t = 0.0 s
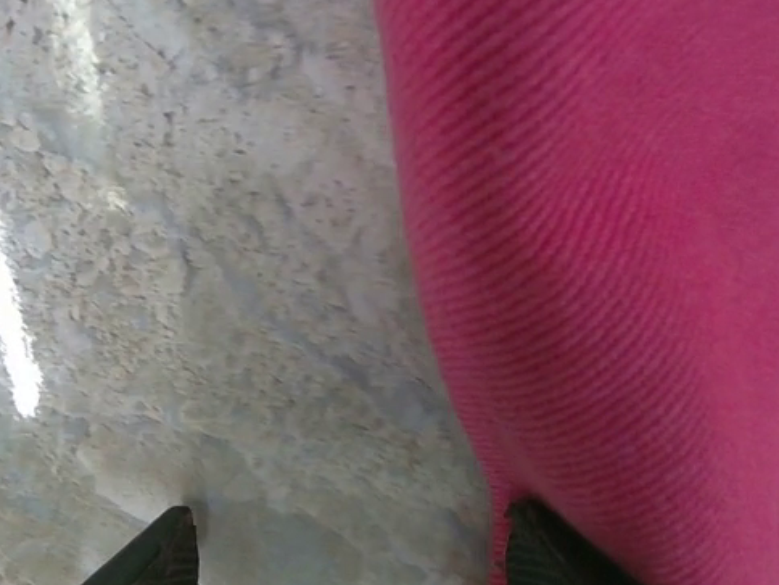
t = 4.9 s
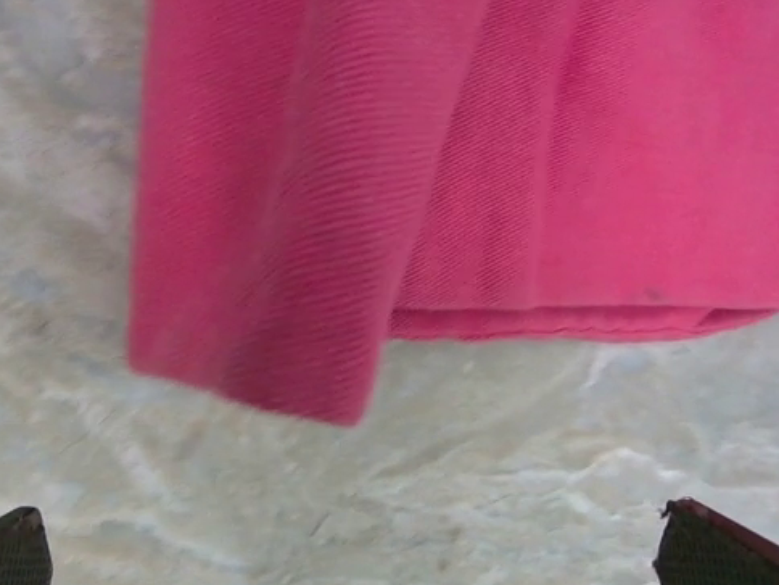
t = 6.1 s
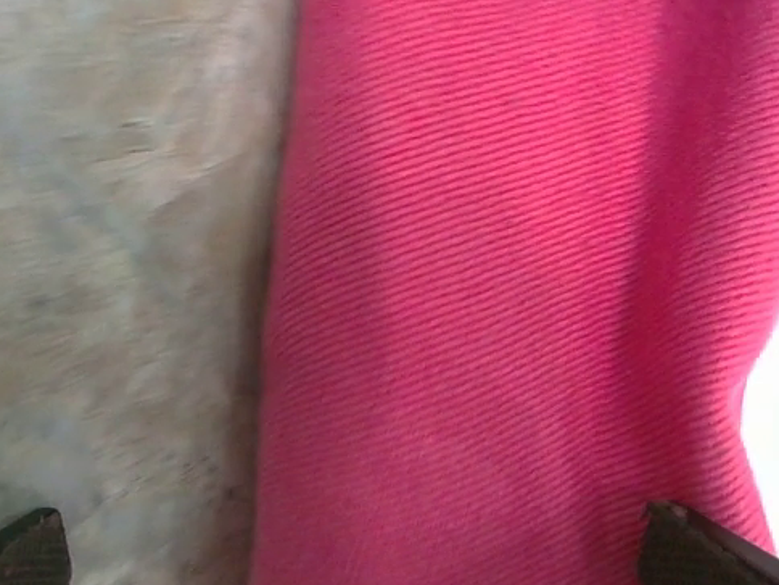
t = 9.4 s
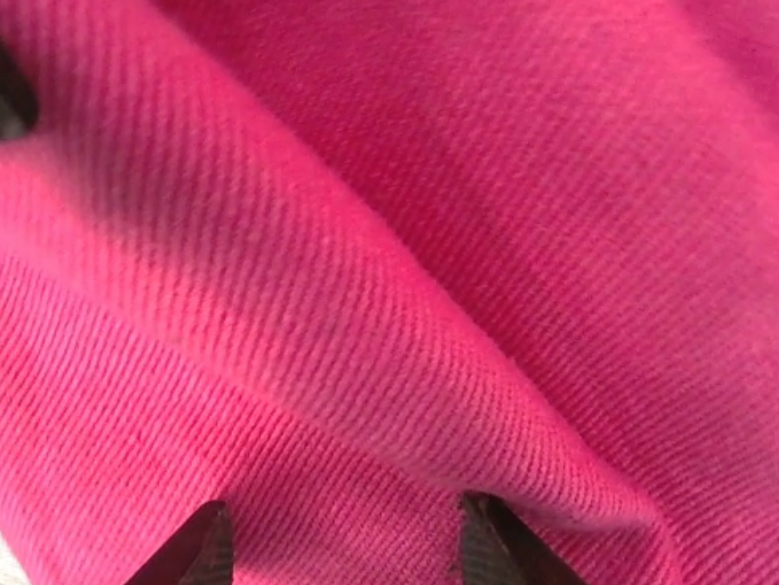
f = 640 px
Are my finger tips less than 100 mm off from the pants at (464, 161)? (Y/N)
Y.

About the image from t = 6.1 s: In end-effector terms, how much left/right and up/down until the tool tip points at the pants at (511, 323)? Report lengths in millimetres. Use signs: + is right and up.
25, 28

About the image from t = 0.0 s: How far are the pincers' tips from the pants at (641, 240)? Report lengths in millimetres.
58

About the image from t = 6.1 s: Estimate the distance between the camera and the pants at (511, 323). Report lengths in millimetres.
99

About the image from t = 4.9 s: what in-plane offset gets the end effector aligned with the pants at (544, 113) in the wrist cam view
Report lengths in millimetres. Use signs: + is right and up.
65, 40

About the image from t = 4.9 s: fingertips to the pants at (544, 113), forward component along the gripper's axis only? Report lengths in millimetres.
146

